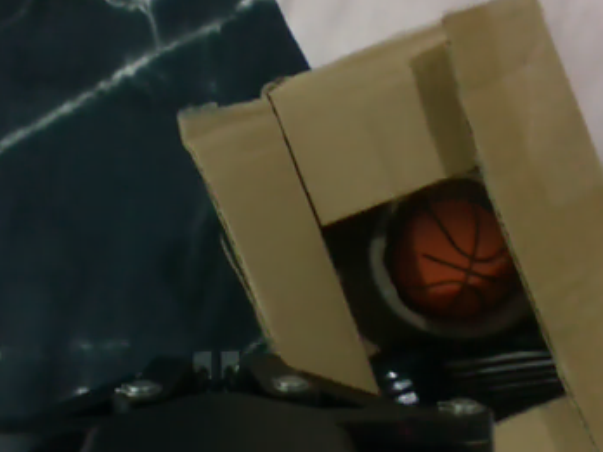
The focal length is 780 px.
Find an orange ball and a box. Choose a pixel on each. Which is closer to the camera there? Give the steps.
Orange ball: at (454, 272), depth ~ 37.9 cm
Box: at (442, 104), depth ~ 29.6 cm
Comparison: 29.6 < 37.9
Answer: box
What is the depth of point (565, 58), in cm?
43.3
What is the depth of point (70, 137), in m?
0.451
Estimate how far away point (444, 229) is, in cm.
38.0
